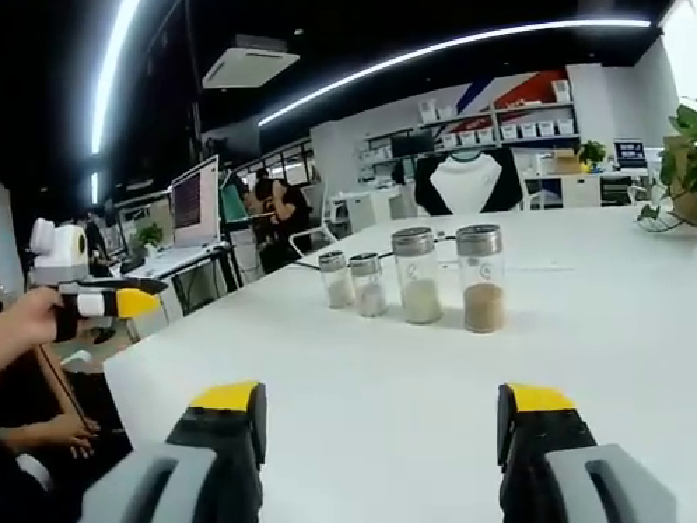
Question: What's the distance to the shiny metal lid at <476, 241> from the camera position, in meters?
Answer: Approximately 0.310 m

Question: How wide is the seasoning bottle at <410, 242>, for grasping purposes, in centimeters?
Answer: Approximately 4.9 cm

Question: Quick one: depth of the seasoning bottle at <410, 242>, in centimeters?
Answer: Approximately 36.1 cm

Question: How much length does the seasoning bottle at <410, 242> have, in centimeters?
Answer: Approximately 12.9 cm

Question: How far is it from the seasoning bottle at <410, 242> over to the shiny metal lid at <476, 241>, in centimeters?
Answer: Approximately 8.5 cm

